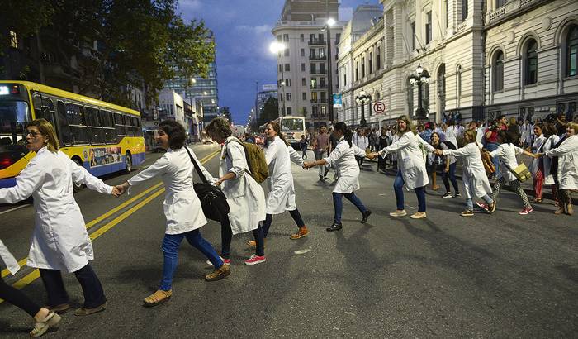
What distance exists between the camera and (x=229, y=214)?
4.62 m

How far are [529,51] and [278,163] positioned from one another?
82.6 feet

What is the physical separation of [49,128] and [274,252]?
116 inches

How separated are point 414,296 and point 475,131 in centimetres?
483

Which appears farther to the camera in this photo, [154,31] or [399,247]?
[154,31]

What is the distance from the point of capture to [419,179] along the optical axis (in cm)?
710

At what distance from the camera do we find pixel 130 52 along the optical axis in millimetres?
23719

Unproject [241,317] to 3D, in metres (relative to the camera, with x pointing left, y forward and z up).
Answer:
(0.39, 3.39, -1.21)

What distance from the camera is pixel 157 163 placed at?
375cm

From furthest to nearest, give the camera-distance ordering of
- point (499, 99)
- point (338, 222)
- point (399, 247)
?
point (499, 99)
point (338, 222)
point (399, 247)

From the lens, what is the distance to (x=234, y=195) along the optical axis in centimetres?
466

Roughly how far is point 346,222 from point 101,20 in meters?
22.0

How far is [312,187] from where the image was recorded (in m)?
11.7

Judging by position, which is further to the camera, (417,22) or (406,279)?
(417,22)

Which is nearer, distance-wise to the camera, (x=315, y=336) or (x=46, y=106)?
(x=315, y=336)

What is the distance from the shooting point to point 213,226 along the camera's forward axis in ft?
22.6

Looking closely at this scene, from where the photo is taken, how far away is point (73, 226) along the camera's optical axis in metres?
3.38

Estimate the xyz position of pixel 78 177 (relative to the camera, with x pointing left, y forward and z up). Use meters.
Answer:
(1.85, 3.64, -0.07)

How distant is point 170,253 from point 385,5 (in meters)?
48.0

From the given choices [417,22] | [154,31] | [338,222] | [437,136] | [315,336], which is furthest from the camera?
[417,22]

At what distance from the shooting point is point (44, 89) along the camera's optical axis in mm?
11453

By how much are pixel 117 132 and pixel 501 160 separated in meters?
14.4

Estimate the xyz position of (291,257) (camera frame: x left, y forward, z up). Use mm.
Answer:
(-35, 5043, -1071)
